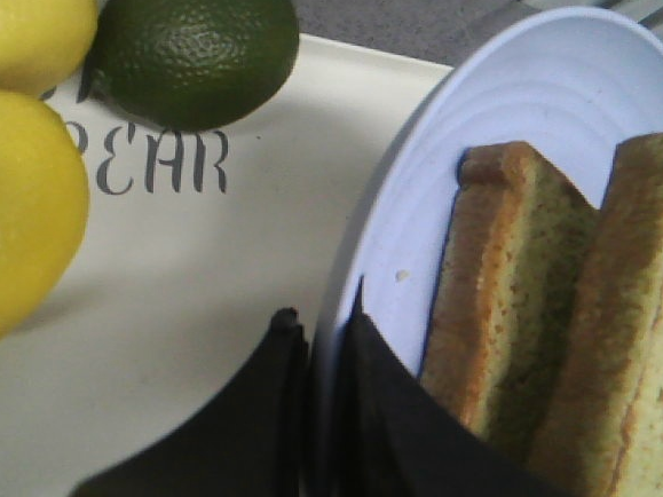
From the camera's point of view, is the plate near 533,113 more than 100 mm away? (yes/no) Yes.
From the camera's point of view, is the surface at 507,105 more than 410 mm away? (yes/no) No.
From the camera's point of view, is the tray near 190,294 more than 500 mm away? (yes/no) No.
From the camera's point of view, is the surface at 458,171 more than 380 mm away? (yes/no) No.
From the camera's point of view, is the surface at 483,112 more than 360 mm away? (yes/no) No.
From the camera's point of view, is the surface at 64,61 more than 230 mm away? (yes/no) No.
